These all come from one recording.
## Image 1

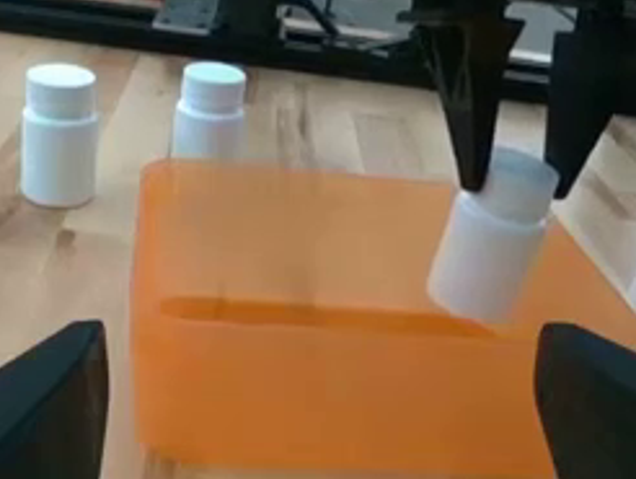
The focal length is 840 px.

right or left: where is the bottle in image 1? left
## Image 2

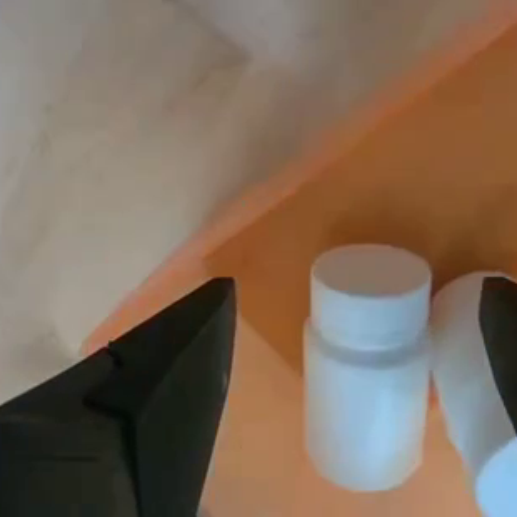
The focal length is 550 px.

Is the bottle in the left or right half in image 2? right
